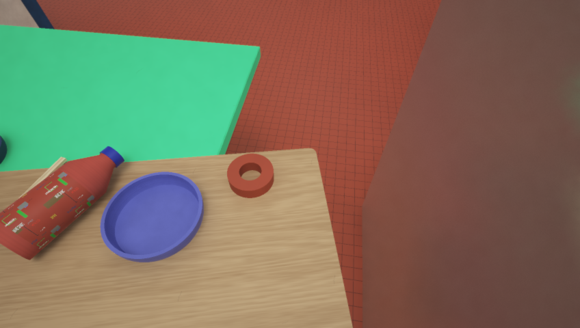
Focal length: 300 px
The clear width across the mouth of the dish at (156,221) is 11.6 cm.
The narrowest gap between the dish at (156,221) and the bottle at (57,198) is 1.8 cm.
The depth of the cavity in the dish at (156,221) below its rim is 2.1 cm.
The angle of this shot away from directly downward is 38°.
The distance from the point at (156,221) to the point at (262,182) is 14.9 cm.
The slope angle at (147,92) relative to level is 0°.
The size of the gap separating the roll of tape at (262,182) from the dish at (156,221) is 4.1 cm.
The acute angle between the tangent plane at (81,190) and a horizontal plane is 61°.
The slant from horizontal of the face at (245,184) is 0°.
